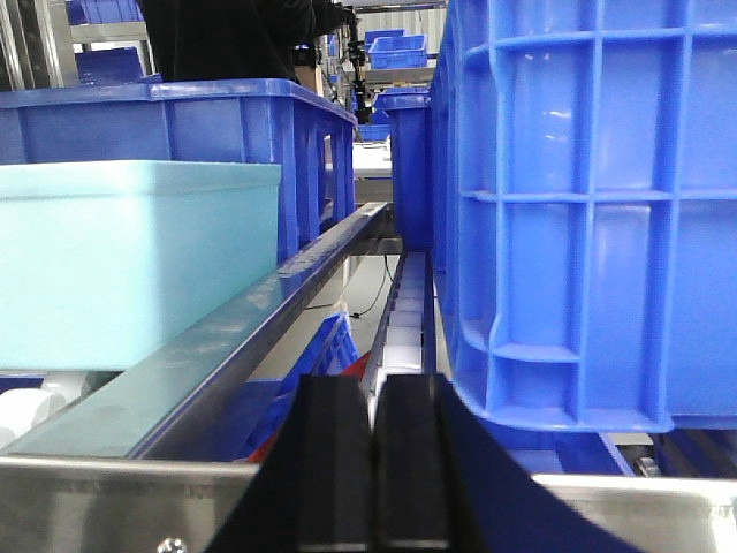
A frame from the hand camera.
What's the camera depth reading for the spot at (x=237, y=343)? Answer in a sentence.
The distance from the camera to the spot at (x=237, y=343) is 27.5 cm.
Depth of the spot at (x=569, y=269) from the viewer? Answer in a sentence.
The spot at (x=569, y=269) lies at roughly 20.0 cm from the camera.
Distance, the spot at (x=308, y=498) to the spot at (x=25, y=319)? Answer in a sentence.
A straight line from the spot at (x=308, y=498) to the spot at (x=25, y=319) would be 24.9 cm long.
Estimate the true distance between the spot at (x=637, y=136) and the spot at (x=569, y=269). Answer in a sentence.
Measured point to point, the spot at (x=637, y=136) and the spot at (x=569, y=269) are 4.9 cm apart.
